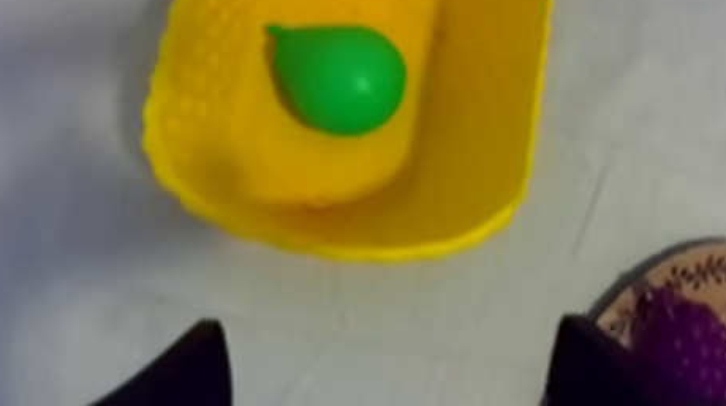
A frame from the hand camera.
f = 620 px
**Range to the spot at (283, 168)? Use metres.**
roughly 0.392 m

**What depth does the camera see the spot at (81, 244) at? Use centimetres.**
roughly 37.8 cm

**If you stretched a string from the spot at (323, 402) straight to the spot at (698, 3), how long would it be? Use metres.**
roughly 0.441 m

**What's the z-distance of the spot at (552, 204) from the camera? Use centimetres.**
roughly 42.6 cm

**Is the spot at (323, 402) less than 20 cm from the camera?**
no

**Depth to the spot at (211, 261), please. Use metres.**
roughly 0.392 m

